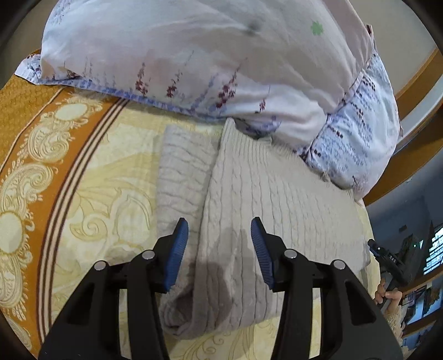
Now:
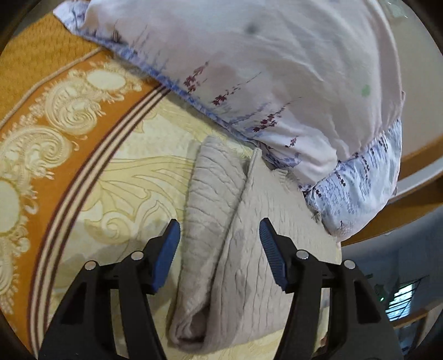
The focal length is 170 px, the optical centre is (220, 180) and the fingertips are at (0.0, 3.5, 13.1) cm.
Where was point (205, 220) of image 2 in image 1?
[172, 202]
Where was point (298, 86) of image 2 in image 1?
[237, 48]
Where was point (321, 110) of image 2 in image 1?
[276, 63]
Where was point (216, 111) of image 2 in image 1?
[175, 102]
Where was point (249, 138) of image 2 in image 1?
[218, 117]
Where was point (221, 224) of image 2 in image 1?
[192, 203]
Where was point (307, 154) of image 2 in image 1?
[284, 114]
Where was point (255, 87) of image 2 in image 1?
[195, 67]
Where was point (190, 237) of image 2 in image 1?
[159, 221]
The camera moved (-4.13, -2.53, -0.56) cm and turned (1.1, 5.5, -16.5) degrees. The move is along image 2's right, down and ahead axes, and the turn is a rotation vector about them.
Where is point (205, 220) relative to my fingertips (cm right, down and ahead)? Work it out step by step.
Match in image 1: (172, 202)
Lens distortion: small
Without the rotation = (172, 202) rotated by (-1.1, -5.5, 16.5) degrees = (149, 189)
Shift in x = 149 - 205 = -56 px
Pixels from centre = 149 - 220 = -71 px
Depth = (focal length * move right - pixels from centre * move ahead) / shift = (170 * (-4.13) - (-71) * (-0.56)) / (-56) = (-702.1 - 39.76) / (-56) = -741.86 / (-56) = 13.2 cm
Right of the camera = (x - centre x) * depth / focal length = (205 - 220) * 13.2 / 170 = -1.2 cm
Down from the camera = (y - centre y) * depth / focal length = (220 - 180) * 13.2 / 170 = 3.1 cm
Offset = (right, down, depth) - fingertips = (-1.2, 3.1, 13.2) - (0.0, 3.5, 13.1) = (-1.2, -0.4, 0.1) cm
Would closing now pinch that exact spot? yes
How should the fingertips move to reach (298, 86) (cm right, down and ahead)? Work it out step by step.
Match in image 1: (237, 48)
Lens distortion: too large to triangulate
Estimated depth ≈ 15.0 cm
Right of the camera ≈ 8.4 cm
Down from the camera ≈ -10.2 cm
Offset = (right, down, depth) - fingertips = (8.4, -10.2, 15.0) - (0.0, 3.5, 13.1) = (8.4, -13.7, 1.9) cm
Would closing now pinch that exact spot? no
